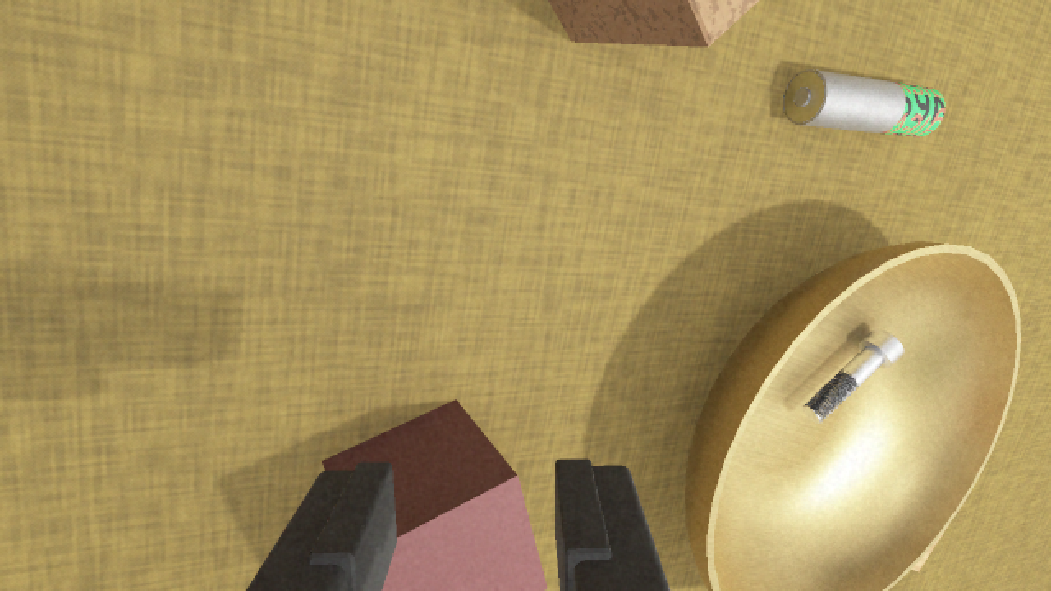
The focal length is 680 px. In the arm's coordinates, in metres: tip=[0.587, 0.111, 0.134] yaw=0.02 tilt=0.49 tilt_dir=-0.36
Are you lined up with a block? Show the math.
Block: pixel (452, 508)
Spot straight below the gripper: (366, 341)
Error right in the picture ≈ 0.007 m
Error up in the picture ≈ -0.030 m
Picture right, in the arm's axes = (cos(yaw), sin(yaw)) = (cos(0.02), sin(0.02)) = (1.000, 0.020)
Picture up, in the arm's axes = (-sin(yaw), cos(yaw)) = (-0.020, 1.000)
Move = error right × picture right + error up × picture up = 0.007 × (1.000, 0.020) + (-0.030) × (-0.020, 1.000) = (0.008, -0.030) m
Goal = tip + move = (0.587, 0.111) + (0.008, -0.030) = (0.595, 0.081) m
Distance to move = √(0.008² + (-0.030)²) = 0.031 m
Lined up (within 0.02 m)? 0.031 ≥ 0.02, so no
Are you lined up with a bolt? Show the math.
Bolt: pixel (854, 373)
Spot straight below the gripper: (366, 341)
Error right in the picture ≈ 0.196 m
Error up in the picture ≈ -0.055 m
Picture right, in the arm's axes = (cos(yaw), sin(yaw)) = (cos(0.02), sin(0.02)) = (1.000, 0.020)
Picture up, in the arm's axes = (-sin(yaw), cos(yaw)) = (-0.020, 1.000)
Move = error right × picture right + error up × picture up = 0.196 × (1.000, 0.020) + (-0.055) × (-0.020, 1.000) = (0.197, -0.051) m
Goal = tip + move = (0.587, 0.111) + (0.197, -0.051) = (0.784, 0.060) m
Distance to move = √(0.197² + (-0.051)²) = 0.203 m
Lined up (within 0.02 m)? 0.203 ≥ 0.02, so no
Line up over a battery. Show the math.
Battery: pixel (862, 104)
Spot straight below the gripper: (366, 341)
Error right in the picture ≈ 0.171 m
Error up in the picture ≈ 0.056 m
Picture right, in the arm's axes = (cos(yaw), sin(yaw)) = (cos(0.02), sin(0.02)) = (1.000, 0.020)
Picture up, in the arm's axes = (-sin(yaw), cos(yaw)) = (-0.020, 1.000)
Move = error right × picture right + error up × picture up = 0.171 × (1.000, 0.020) + 0.056 × (-0.020, 1.000) = (0.170, 0.059) m
Goal = tip + move = (0.587, 0.111) + (0.170, 0.059) = (0.757, 0.170) m
Distance to move = √(0.170² + 0.059²) = 0.180 m
Lined up before the move (within 0.02 m)? 0.180 ≥ 0.02, so no
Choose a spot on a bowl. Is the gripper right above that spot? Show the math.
Bowl: pixel (872, 448)
Spot straight below the gripper: (366, 341)
Error right in the picture ≈ 0.226 m
Error up in the picture ≈ -0.106 m
Picture right, in the arm's axes = (cos(yaw), sin(yaw)) = (cos(0.02), sin(0.02)) = (1.000, 0.020)
Picture up, in the arm's axes = (-sin(yaw), cos(yaw)) = (-0.020, 1.000)
Move = error right × picture right + error up × picture up = 0.226 × (1.000, 0.020) + (-0.106) × (-0.020, 1.000) = (0.228, -0.101) m
Goal = tip + move = (0.587, 0.111) + (0.228, -0.101) = (0.815, 0.010) m
Distance to move = √(0.228² + (-0.101)²) = 0.249 m
Lined up (within 0.02 m)? 0.249 ≥ 0.02, so no
